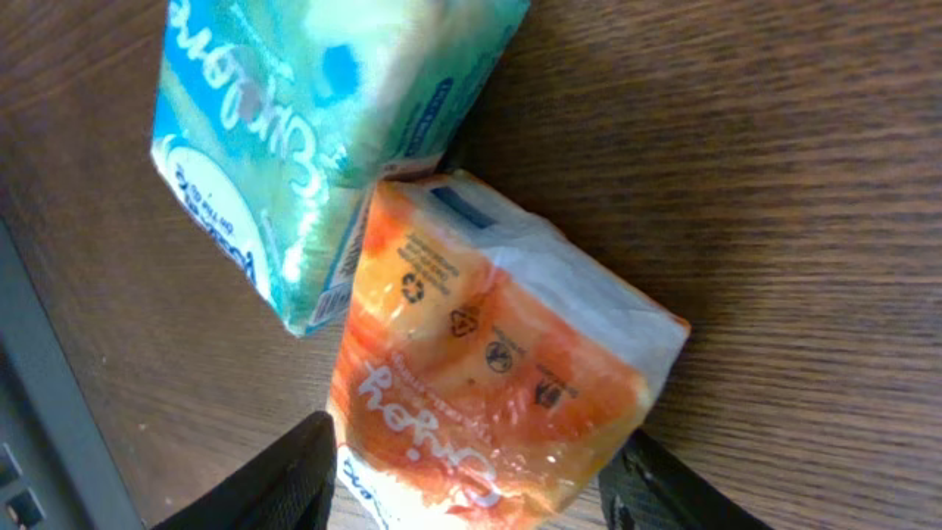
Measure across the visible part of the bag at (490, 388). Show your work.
True size ≈ 4.6 cm
Edge pixels: (351, 306), (608, 459)
Size in pixels = √((608 − 351)² + (459 − 306)²) = 299 px
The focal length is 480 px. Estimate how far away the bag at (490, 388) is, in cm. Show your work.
Distance = focal length × true size / size in pixels = 480 × 4.6 / 299 = 7.4 cm
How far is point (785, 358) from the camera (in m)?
0.07
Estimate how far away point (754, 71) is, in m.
0.06
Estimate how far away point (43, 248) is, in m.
0.27
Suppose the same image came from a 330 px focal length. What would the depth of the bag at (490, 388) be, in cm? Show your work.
Distance = focal length × true size / size in pixels = 330 × 4.6 / 299 = 5.1 cm
